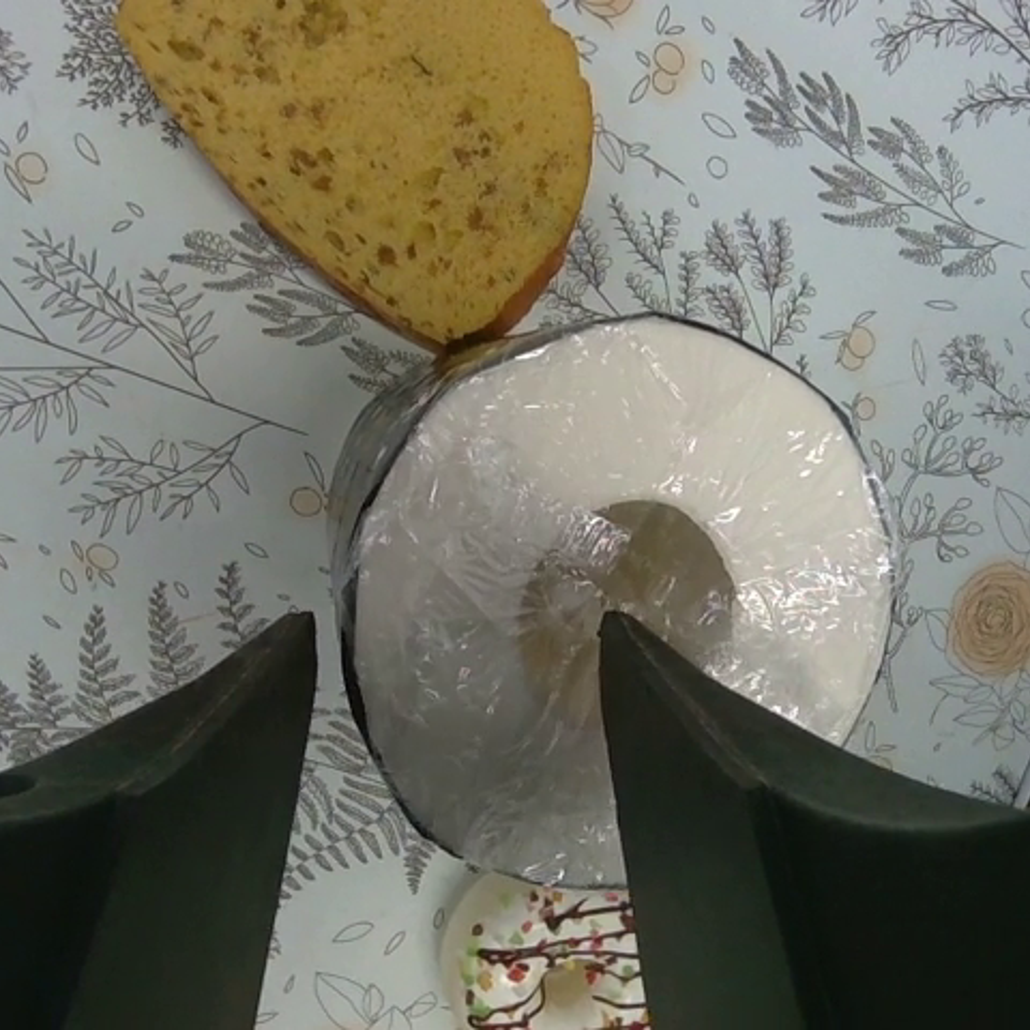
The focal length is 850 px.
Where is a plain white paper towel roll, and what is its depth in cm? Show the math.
Location: (528, 509)
Edge pixels: (371, 740), (846, 431)
Span in pixels = sqrt((846 - 371)^2 + (740 - 431)^2) = 567 px
True span ≈ 9.5 cm
Distance = focal length * true span / span in pixels = 850 * 9.5 / 567 = 14.2 cm
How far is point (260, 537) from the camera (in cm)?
23.1
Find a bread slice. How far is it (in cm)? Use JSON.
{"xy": [404, 138], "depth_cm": 19.9}
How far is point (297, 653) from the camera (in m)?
0.13
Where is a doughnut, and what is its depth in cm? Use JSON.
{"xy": [533, 955], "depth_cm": 23.1}
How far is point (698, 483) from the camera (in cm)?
13.9
